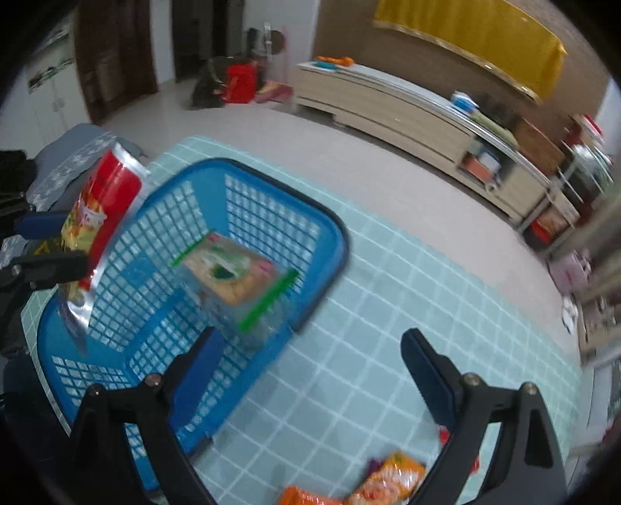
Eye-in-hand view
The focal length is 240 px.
For the log: distance between the worktop at (388, 310) and pixel (172, 136)? Measure in cm. Number only.
159.6
Range to the worktop at (388, 310)? Measure in cm. Number only.
27.6
In this image, which is closer: pixel (172, 136) or pixel (274, 415)?
pixel (274, 415)
